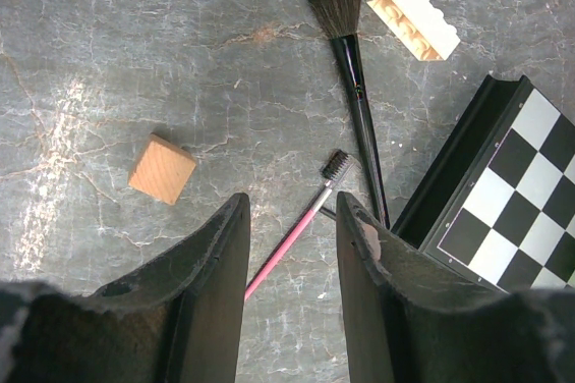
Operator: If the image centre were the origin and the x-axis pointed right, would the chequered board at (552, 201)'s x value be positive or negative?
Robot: positive
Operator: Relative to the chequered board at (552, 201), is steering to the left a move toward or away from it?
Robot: away from
